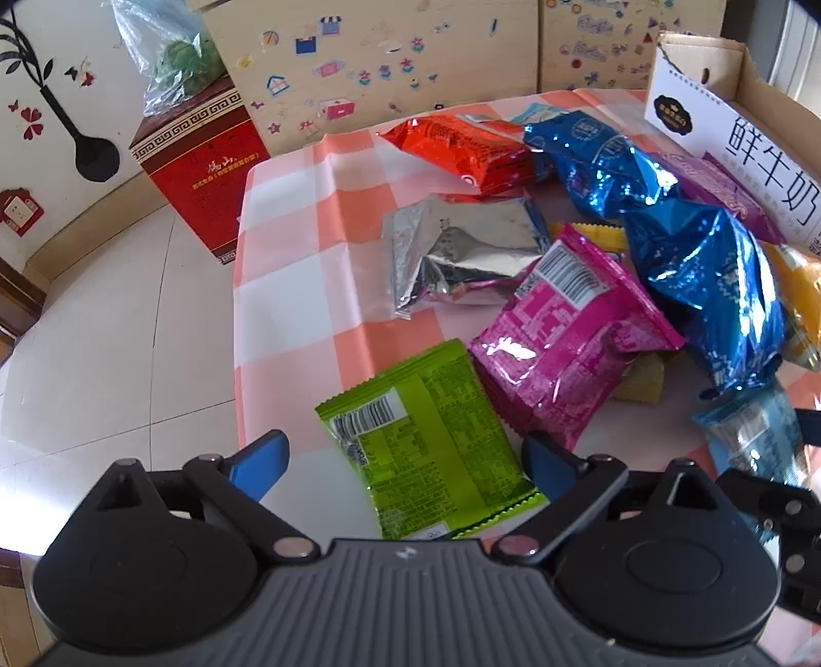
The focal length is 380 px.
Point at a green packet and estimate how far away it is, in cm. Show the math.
Position in the image: (431, 447)
Endpoints: (365, 487), (499, 418)
Size in pixels = sqrt((499 - 365)^2 + (487 - 418)^2) = 151 px
True size ≈ 5.9 cm
Depth = focal length * true size / size in pixels = 380 * 5.9 / 151 = 14.8 cm
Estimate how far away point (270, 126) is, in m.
0.284
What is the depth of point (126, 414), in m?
0.535
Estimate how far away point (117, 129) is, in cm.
56.0
